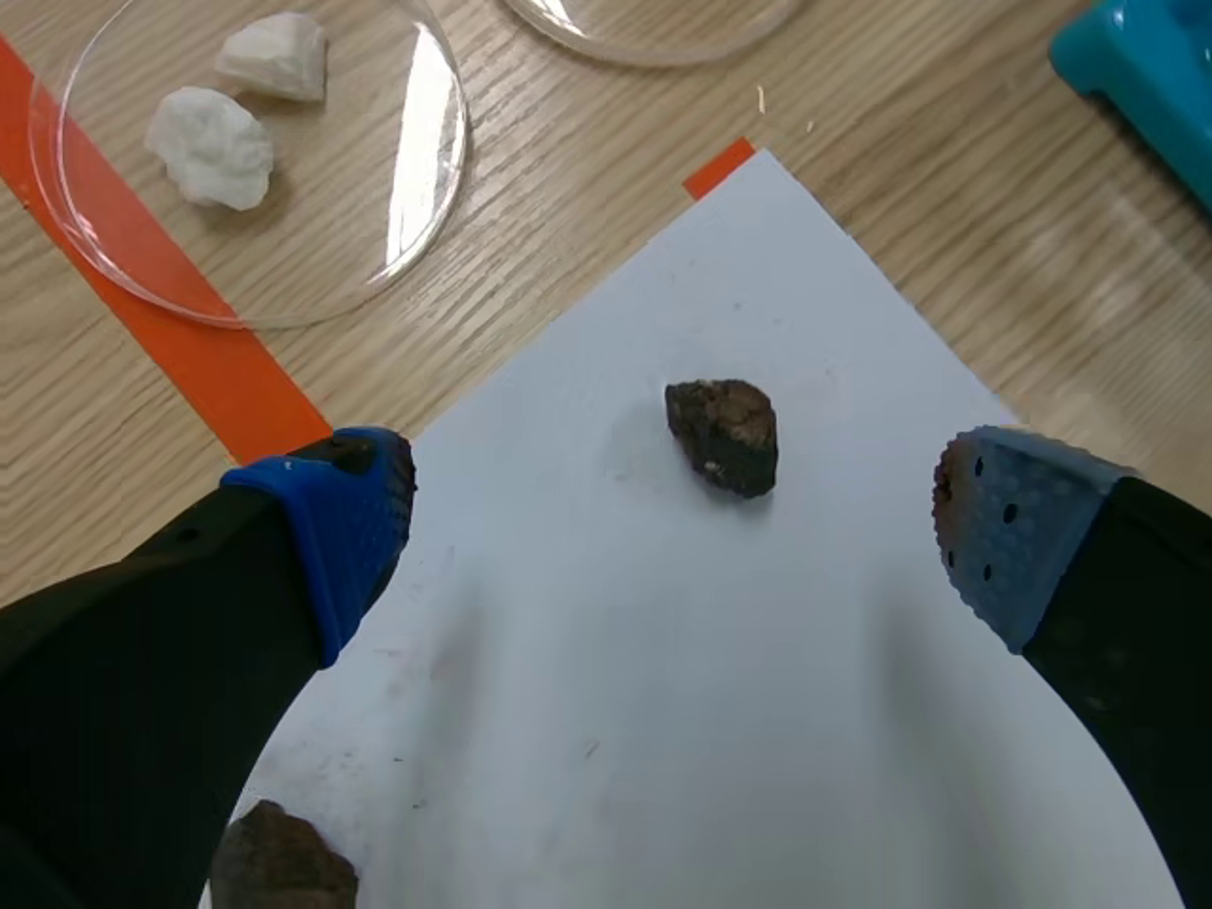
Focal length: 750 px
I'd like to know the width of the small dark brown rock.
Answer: 2.1 cm.
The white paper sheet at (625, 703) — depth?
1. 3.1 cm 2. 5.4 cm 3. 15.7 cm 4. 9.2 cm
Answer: 3
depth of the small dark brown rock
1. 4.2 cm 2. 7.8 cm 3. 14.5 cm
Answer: 3
